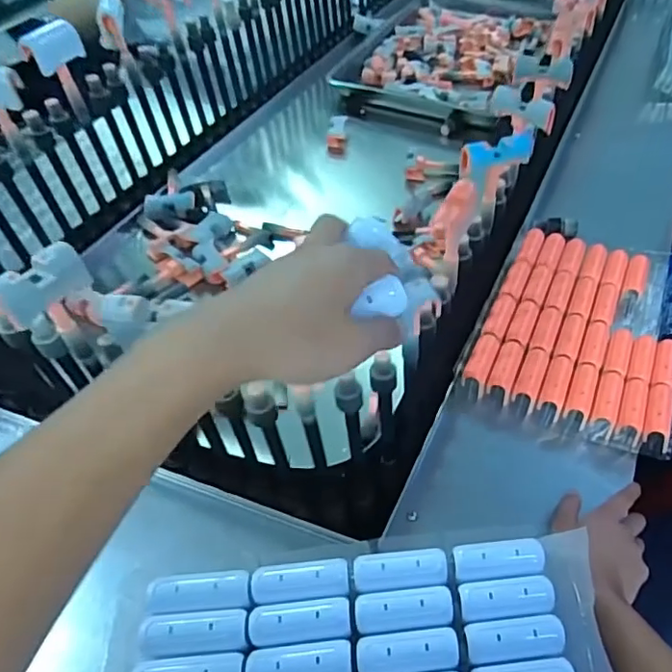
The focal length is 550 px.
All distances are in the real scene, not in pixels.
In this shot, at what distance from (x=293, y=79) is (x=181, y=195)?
0.512 meters

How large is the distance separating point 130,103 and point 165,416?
853mm

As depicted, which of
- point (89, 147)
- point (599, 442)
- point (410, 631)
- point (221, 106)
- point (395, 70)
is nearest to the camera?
point (410, 631)

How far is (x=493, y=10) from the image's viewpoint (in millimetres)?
1590

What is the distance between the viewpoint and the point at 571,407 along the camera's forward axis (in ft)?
2.019

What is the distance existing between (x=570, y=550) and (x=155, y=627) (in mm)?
331

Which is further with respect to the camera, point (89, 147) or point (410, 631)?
point (89, 147)

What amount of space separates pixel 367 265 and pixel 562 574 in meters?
0.298

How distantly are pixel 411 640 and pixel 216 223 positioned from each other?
72.3cm

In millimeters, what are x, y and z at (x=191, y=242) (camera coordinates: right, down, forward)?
(-211, -136, 924)

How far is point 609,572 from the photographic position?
45.5 cm

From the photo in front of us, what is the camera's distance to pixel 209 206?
1.008 metres

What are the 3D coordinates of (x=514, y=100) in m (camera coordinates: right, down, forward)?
(0.218, -0.279, 0.677)

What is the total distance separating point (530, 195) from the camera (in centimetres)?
93.1

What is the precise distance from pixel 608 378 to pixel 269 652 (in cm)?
48.9

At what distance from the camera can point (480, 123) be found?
3.815ft

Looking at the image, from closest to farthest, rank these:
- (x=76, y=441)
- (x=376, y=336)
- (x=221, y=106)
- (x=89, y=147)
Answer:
(x=76, y=441)
(x=376, y=336)
(x=89, y=147)
(x=221, y=106)

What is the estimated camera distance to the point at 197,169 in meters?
1.108

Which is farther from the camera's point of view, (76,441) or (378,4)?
(378,4)

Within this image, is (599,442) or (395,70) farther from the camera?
(395,70)

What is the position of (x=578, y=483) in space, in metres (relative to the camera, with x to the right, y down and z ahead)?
(0.277, 0.169, 0.584)

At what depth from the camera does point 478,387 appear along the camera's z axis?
0.658m

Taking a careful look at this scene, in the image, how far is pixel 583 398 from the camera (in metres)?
0.619
